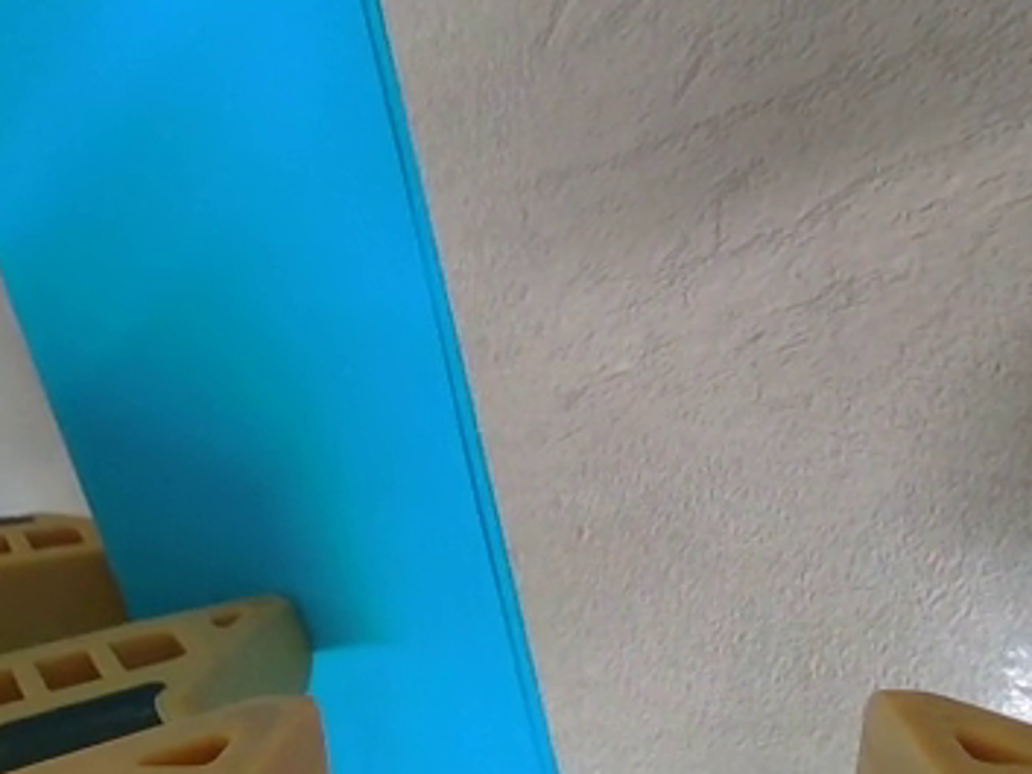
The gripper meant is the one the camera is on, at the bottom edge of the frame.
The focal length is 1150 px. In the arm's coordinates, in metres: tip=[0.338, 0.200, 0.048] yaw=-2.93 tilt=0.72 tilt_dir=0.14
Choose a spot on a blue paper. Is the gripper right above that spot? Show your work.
Blue paper: pixel (173, 118)
Going straight down, the gripper lands at: (831, 548)
Gap right in the image ≈ -0.110 m
Gap up in the image ≈ 0.029 m
Image right, in the arm's axes = (cos(yaw), sin(yaw)) = (cos(-2.93), sin(-2.93)) = (-0.978, -0.210)
Image up, in the arm's axes = (-sin(yaw), cos(yaw)) = (0.210, -0.978)
Move = gap right · image right + gap up · image up = -0.110 · (-0.978, -0.210) + 0.029 · (0.210, -0.978) = (0.114, -0.005) m
Goal = tip + move = (0.338, 0.200) + (0.114, -0.005) = (0.452, 0.195) m
Length of the move = √(0.114² + (-0.005)²) = 0.114 m
Lined up (within 0.02 m)? 0.114 ≥ 0.02, so no
